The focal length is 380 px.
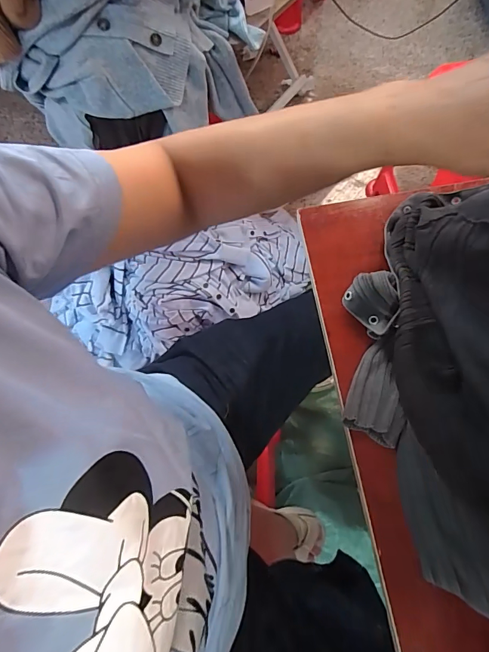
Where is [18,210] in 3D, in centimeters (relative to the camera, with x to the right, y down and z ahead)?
(-12.4, -7.0, 22.6)

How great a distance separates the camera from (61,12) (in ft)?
2.041

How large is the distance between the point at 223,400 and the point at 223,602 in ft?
0.636

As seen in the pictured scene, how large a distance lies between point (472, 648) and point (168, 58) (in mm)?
957

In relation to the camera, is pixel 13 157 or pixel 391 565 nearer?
pixel 13 157

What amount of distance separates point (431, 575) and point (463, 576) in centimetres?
2.6

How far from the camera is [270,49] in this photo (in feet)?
4.518

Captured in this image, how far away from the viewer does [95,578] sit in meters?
0.229

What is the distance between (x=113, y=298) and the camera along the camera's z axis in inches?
42.32

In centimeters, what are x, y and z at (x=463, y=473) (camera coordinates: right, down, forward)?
(18.2, 11.5, 31.7)

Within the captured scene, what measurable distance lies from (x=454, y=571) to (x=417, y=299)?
0.768ft

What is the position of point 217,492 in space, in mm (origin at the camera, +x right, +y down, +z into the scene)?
(-19, 144, 392)

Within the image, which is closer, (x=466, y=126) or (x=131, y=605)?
(x=466, y=126)

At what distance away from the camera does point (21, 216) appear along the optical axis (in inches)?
8.94

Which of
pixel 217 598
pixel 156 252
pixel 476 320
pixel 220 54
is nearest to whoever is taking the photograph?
pixel 476 320

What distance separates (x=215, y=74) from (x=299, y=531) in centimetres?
98.5

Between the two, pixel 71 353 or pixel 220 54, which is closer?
pixel 71 353

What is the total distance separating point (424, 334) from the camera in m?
0.353

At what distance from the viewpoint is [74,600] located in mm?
223

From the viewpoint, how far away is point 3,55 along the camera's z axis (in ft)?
2.237

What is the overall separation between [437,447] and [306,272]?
841 mm

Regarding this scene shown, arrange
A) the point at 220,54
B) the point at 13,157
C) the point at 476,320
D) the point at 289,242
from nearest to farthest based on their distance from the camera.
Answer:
the point at 13,157 → the point at 476,320 → the point at 220,54 → the point at 289,242

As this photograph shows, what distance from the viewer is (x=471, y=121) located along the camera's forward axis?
0.169 meters
